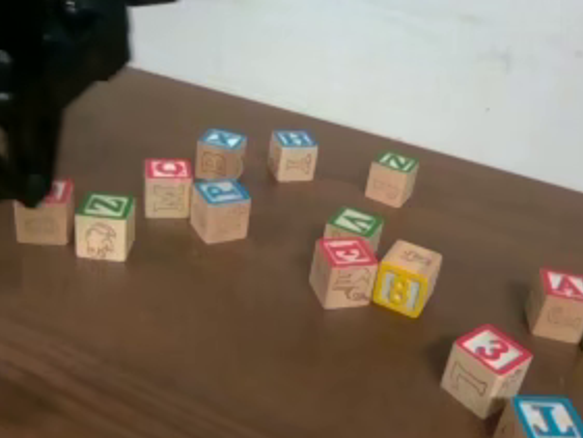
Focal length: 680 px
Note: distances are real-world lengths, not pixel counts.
Pixel (231,50) and pixel (335,343) are 0.378 m apart.
The camera is separated from pixel (144,358) by 0.348 m.
The depth at pixel (218,79) is 0.681 m.
